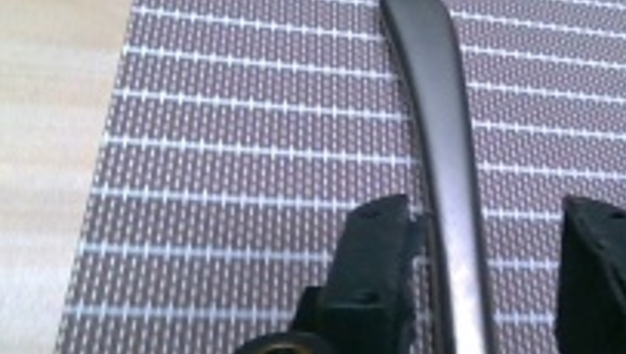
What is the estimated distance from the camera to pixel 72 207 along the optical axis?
0.455ft

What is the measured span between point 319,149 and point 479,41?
0.191ft

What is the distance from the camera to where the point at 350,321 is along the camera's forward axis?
73mm

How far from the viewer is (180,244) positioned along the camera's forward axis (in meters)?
0.136

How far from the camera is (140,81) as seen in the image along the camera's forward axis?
15.8 centimetres

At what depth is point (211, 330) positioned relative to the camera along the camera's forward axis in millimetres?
126

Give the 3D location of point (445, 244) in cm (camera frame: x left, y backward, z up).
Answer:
(-2.5, -12.5, -1.3)

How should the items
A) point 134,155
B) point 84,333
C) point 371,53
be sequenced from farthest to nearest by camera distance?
point 371,53 > point 134,155 > point 84,333

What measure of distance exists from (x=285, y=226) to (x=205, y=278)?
0.019m

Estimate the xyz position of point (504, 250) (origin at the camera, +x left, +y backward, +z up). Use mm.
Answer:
(-42, -141, -16)

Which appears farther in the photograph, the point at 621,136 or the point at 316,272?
the point at 621,136

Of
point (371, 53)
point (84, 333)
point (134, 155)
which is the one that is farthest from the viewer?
point (371, 53)

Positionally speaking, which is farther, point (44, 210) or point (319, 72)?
point (319, 72)

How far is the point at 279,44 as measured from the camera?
16.8cm

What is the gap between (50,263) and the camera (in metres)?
0.132

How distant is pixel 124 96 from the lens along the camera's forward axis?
0.508ft

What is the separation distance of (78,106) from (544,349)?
0.110 m

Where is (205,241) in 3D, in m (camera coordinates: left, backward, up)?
(0.020, -0.137, -0.013)

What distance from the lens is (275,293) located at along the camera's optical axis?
0.431ft

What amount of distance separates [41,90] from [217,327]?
0.215ft

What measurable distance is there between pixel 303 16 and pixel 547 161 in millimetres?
71

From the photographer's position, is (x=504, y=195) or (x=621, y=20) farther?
(x=621, y=20)

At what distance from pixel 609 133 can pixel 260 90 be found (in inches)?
3.45
